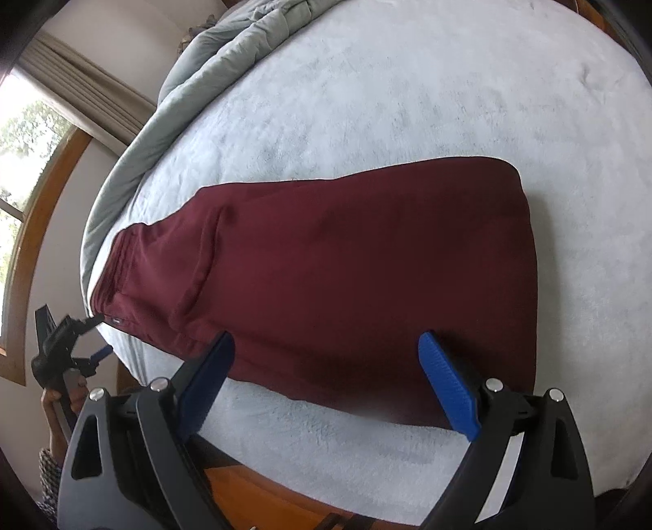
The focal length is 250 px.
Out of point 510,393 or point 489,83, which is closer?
point 510,393

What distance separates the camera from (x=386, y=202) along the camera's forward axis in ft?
0.481

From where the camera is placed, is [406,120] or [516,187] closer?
[516,187]

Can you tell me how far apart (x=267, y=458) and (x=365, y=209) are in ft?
0.694

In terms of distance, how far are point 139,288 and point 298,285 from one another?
27.7 centimetres

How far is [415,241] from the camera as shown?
0.136 m

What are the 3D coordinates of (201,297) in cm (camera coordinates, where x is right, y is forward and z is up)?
(-12.2, 21.7, -2.7)

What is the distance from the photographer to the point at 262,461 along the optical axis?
0.165 meters

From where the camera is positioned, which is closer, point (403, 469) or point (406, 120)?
point (403, 469)

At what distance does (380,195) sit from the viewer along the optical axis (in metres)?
0.150

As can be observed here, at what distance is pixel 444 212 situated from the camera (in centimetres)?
12.9

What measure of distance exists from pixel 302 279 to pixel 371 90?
10.60 inches

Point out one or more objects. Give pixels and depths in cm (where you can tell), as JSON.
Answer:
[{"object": "window", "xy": [25, 143]}, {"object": "pale fleece bed cover", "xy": [408, 102], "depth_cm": 22.6}]

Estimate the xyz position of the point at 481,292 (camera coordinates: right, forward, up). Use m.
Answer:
(0.079, 0.112, -0.012)

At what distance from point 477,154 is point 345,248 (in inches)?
5.49

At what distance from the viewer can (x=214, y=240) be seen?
22.8 cm

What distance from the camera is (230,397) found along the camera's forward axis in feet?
0.655

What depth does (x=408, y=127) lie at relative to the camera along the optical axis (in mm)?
212
